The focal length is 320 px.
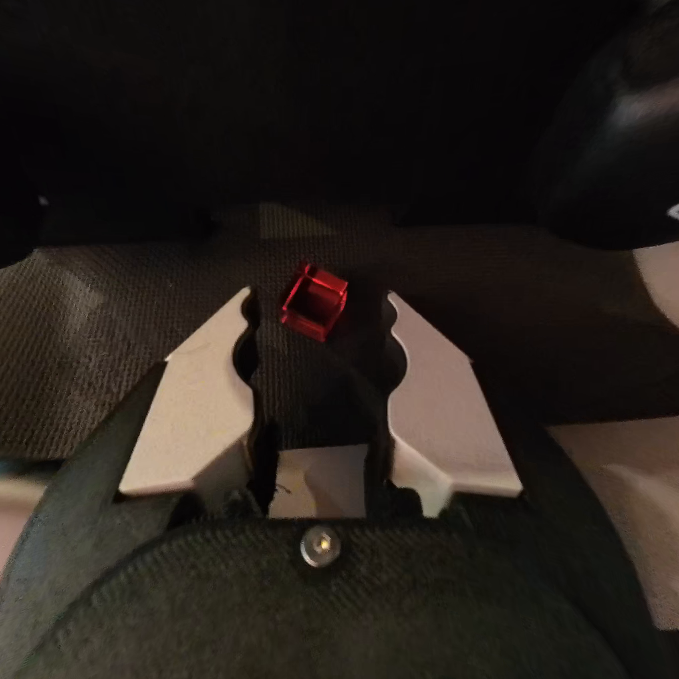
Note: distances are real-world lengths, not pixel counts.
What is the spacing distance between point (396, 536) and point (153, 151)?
0.143 metres

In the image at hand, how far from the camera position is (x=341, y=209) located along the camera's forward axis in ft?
0.588

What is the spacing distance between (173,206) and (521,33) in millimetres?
143

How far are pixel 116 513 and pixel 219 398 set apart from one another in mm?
30

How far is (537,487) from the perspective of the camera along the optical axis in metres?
0.066

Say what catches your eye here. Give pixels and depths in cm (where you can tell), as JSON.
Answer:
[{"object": "black textured mat", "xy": [66, 356], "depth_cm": 14.4}, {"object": "small red see-through cube", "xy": [313, 302]}]

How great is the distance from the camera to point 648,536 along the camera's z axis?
151 mm

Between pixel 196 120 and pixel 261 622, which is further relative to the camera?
pixel 196 120

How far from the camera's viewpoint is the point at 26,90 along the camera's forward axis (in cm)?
8.9

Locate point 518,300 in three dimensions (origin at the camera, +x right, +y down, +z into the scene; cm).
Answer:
(9.1, -2.1, 16.9)

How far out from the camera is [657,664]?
47 mm

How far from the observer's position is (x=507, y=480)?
0.218 feet

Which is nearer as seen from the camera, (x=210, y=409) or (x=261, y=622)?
(x=261, y=622)

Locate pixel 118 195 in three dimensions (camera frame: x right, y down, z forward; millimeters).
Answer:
(-99, -64, 135)

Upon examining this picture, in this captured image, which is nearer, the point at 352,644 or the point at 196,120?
the point at 352,644

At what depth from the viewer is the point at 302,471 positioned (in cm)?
15.3

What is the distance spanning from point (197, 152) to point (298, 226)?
68 mm

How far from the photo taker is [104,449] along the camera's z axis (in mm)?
67
